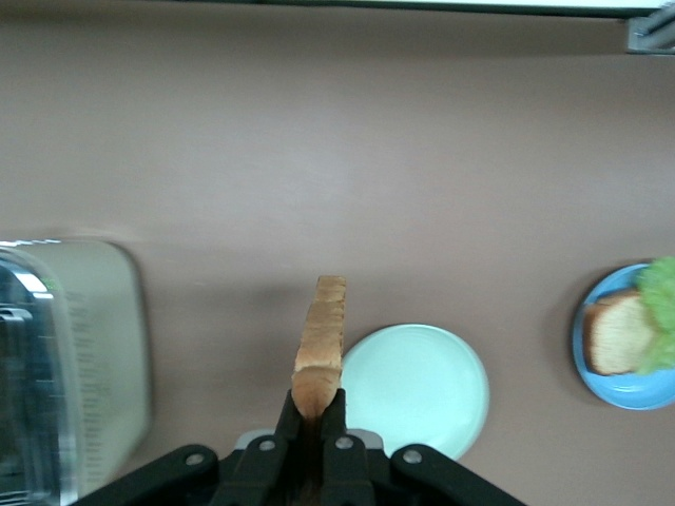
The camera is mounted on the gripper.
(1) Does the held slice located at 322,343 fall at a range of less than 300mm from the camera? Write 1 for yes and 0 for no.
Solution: 1
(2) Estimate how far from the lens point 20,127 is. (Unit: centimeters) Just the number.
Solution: 46.1
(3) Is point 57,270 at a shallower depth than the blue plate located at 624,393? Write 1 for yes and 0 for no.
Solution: 1
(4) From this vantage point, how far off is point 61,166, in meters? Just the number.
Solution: 0.469
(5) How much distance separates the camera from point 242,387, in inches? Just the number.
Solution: 20.1
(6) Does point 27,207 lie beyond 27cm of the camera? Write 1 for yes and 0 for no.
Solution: 1
